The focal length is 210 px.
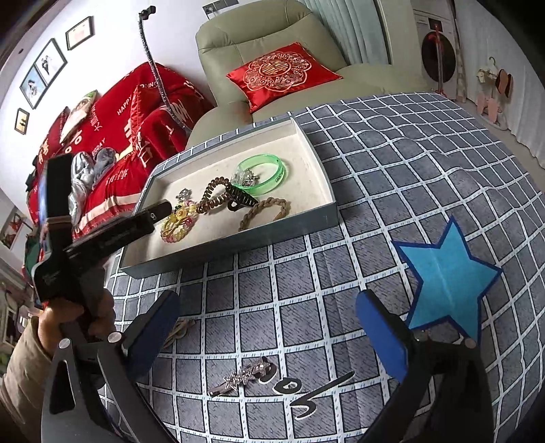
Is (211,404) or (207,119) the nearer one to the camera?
(211,404)

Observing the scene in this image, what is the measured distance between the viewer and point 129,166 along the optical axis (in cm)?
88.0

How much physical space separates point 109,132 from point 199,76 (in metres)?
0.786

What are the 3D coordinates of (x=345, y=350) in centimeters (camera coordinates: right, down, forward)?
(6.2, 9.2, 13.7)

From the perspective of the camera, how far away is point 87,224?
3.118ft

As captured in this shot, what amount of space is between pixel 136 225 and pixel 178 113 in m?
1.048

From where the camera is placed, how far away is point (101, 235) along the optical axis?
126 millimetres

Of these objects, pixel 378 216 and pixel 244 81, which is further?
pixel 244 81

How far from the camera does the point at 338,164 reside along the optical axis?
0.252m

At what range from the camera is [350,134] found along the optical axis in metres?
0.282

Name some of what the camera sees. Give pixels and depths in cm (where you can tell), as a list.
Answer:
- tan tie (179,331)
- silver star hair clip (245,373): 14.6 cm
- grey checked cloth (392,164): 22.3 cm
- tray (238,245): 21.3 cm

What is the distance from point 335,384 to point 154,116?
1.008 metres

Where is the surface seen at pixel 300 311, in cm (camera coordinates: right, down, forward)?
(2.9, 6.7, 16.9)

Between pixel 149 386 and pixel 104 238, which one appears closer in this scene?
pixel 104 238

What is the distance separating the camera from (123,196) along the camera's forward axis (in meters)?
0.895

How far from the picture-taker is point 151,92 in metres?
0.792

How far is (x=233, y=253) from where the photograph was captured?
0.739 feet

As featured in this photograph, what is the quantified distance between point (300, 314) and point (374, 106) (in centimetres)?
39.4
